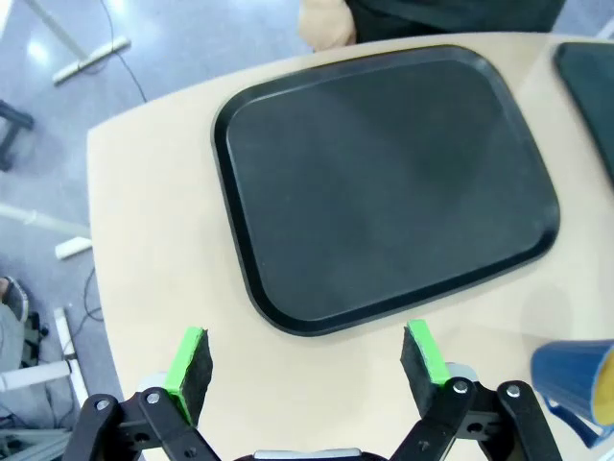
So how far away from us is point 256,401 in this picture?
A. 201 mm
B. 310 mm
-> B
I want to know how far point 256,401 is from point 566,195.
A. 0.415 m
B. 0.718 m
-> A
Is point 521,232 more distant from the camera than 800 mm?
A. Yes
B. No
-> B
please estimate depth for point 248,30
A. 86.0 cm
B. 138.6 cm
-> B
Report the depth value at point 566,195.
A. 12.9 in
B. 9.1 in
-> A
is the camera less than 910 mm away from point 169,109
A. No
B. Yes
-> B
